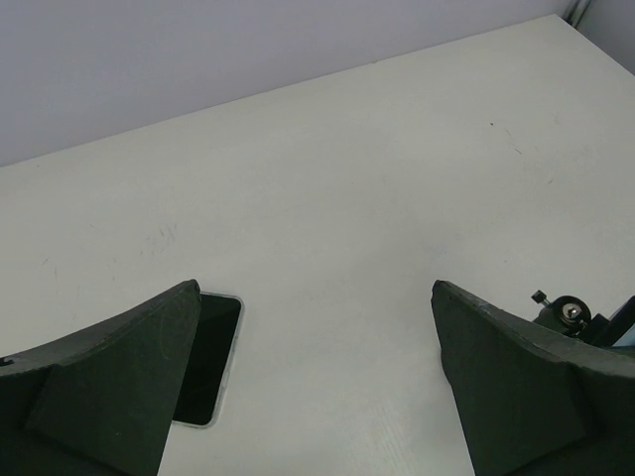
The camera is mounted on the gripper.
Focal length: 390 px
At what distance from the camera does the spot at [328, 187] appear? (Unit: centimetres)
57.2 cm
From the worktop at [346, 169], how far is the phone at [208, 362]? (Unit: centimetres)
33.3 cm
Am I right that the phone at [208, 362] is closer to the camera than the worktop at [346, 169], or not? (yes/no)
Yes
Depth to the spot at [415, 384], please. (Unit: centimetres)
43.0 cm
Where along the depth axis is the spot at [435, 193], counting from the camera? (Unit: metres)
0.560 m
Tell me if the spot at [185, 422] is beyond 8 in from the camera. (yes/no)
Yes
